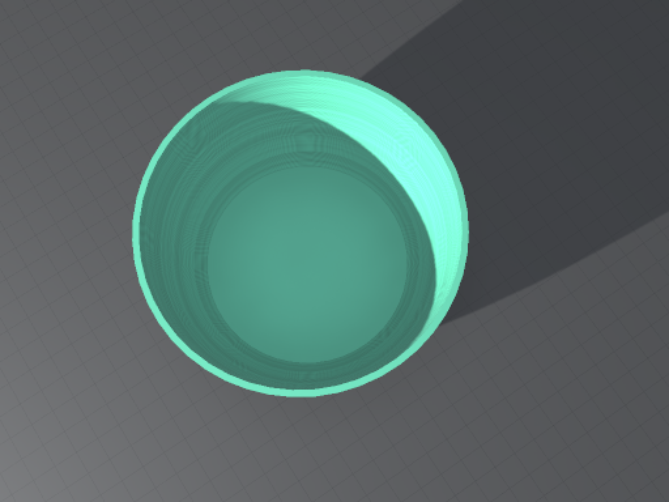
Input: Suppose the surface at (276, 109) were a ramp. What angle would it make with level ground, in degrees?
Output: 84 degrees
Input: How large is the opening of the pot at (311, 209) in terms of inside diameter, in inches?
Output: 5.5 inches
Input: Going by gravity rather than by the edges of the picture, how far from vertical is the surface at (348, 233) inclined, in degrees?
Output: 90 degrees
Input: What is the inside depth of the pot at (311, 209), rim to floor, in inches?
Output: 3.2 inches
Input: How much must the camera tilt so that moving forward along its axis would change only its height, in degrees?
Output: 12 degrees
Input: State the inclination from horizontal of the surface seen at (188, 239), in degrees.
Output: 71 degrees
